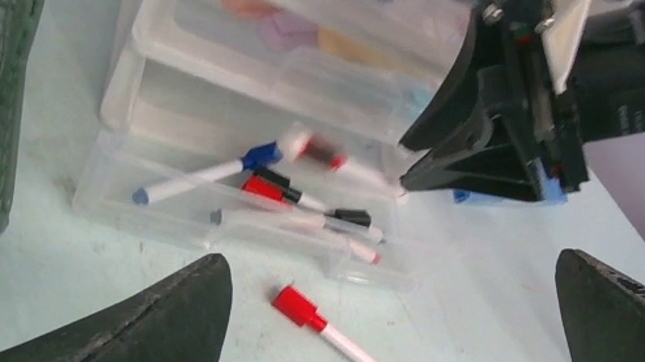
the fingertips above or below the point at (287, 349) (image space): above
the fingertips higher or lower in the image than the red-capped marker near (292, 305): higher
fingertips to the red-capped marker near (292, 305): 20 centimeters
